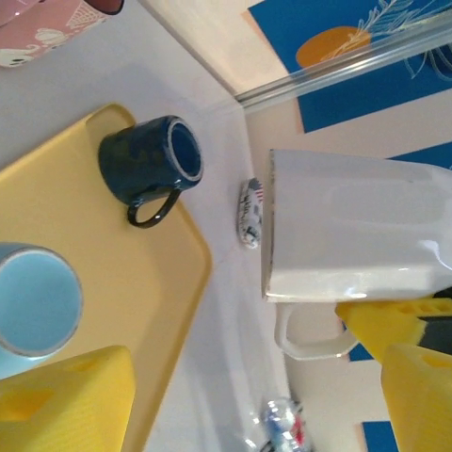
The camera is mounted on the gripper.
Where is the dark blue mug seen at (150, 162) relative to the light blue mug seen at (16, 294) in the image, left or right? Right.
Assuming the light blue mug seen at (16, 294) stays put, should the dark blue mug seen at (150, 162) be carried down or up in the picture to reach it? Down.
To put the pale pink mug seen at (8, 33) at the dark blue mug seen at (150, 162), which way in the frame must it move? Answer with up or down. Down.
